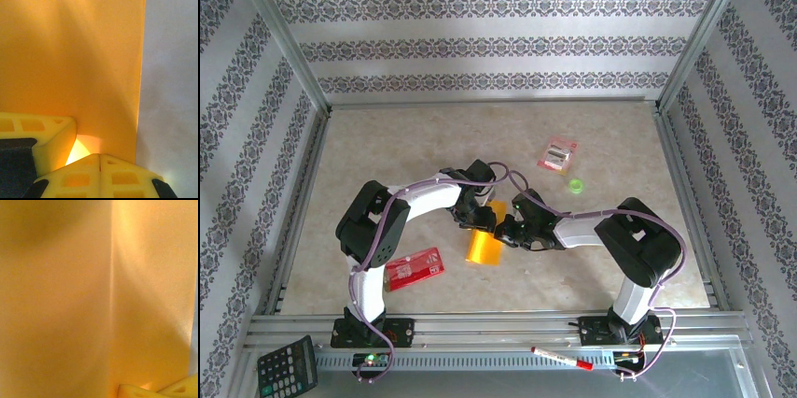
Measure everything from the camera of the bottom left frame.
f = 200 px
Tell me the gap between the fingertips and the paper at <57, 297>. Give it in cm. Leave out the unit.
5.3
